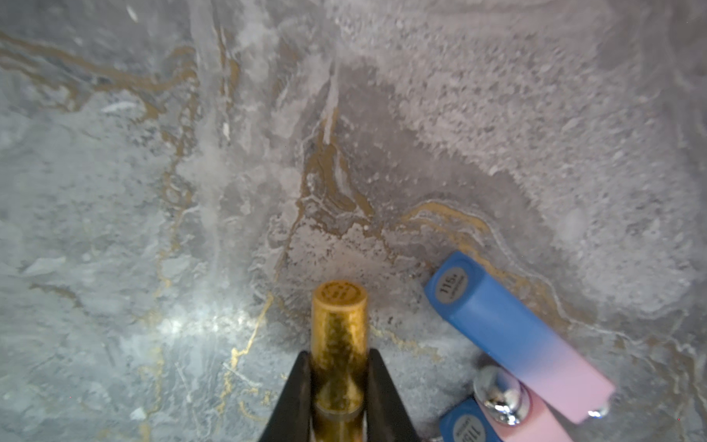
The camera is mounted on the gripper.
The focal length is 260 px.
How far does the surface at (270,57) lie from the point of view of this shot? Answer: 3.0 in
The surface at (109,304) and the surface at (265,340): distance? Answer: 2.2 in
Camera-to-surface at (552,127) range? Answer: 3.6 in
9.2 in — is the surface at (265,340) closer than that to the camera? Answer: yes
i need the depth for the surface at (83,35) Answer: 2.7 in
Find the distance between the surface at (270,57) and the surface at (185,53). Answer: 1.0 in
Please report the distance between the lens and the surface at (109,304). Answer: 3.5 in
